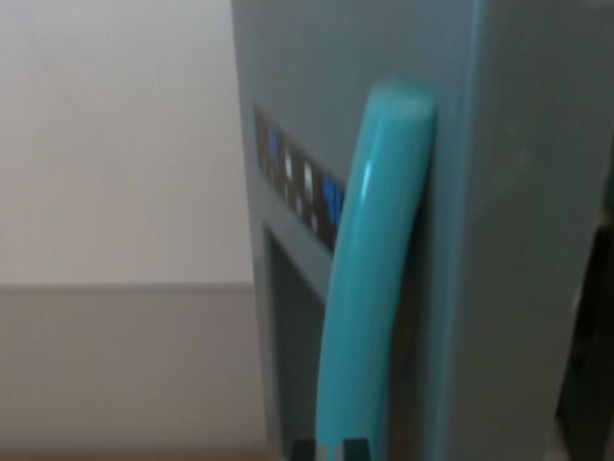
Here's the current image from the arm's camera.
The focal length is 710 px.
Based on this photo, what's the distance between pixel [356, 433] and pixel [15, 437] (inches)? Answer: 21.9 in
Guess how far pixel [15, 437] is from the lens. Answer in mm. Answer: 633 mm
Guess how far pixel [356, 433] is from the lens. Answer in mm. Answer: 162 mm
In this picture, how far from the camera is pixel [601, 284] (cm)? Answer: 36.2 cm
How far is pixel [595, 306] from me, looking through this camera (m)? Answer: 0.369 m
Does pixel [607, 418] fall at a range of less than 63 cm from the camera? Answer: yes
